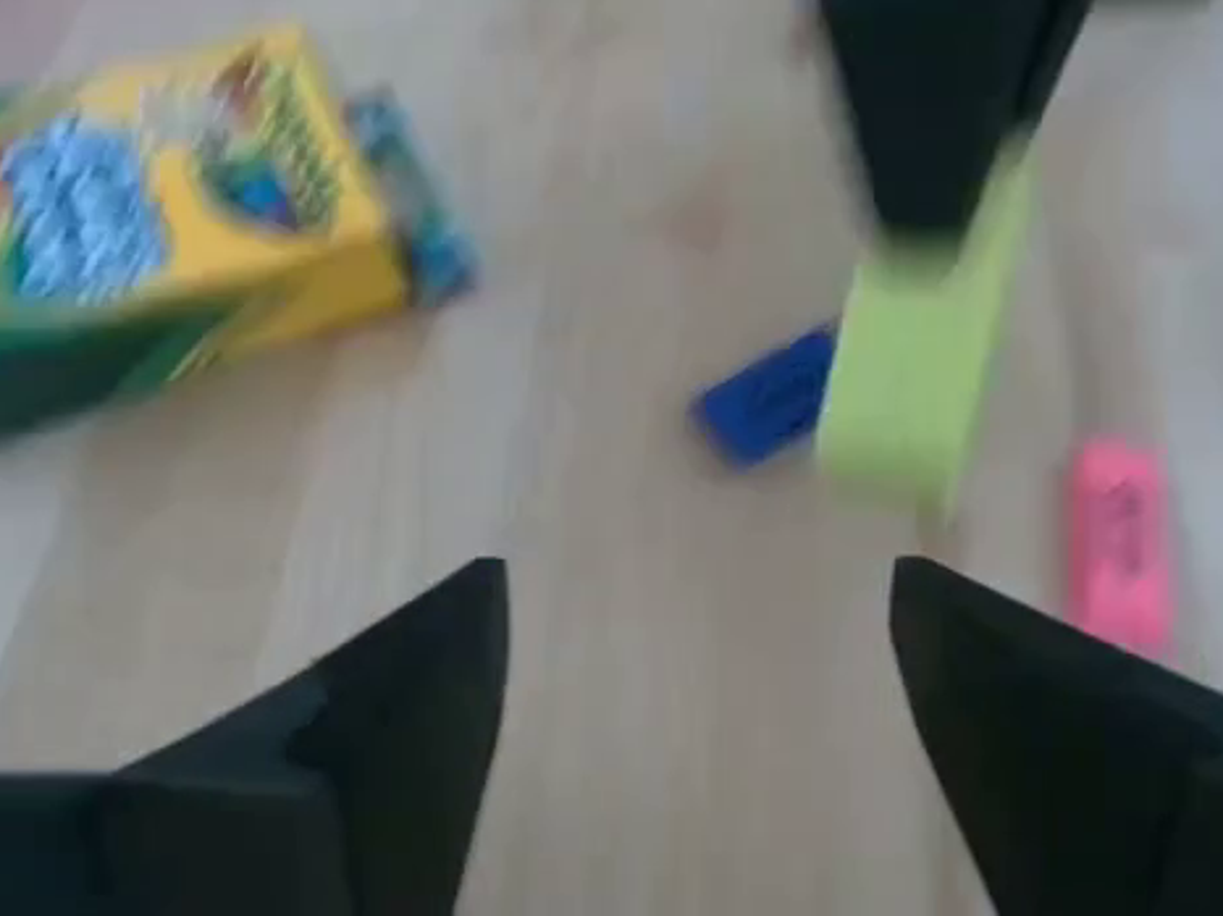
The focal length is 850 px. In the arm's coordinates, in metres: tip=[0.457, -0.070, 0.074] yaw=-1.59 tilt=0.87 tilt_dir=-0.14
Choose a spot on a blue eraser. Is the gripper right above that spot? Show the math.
Blue eraser: pixel (767, 395)
Going straight down, the gripper lands at: (627, 720)
Offset right in the picture ~ 0.033 m
Offset up in the picture ~ 0.076 m
Picture right, in the arm's axes = (cos(yaw), sin(yaw)) = (cos(-1.59), sin(-1.59)) = (-0.019, -1.000)
Picture up, in the arm's axes = (-sin(yaw), cos(yaw)) = (1.000, -0.019)
Move = offset right * picture right + offset up * picture up = 0.033 * (-0.019, -1.000) + 0.076 * (1.000, -0.019) = (0.075, -0.034) m
Target = tip + move = (0.457, -0.070) + (0.075, -0.034) = (0.532, -0.104) m
Length of the move = sqrt(0.075**2 + (-0.034)**2) = 0.082 m
Lined up (within 0.02 m)? 0.082 >= 0.02, so no
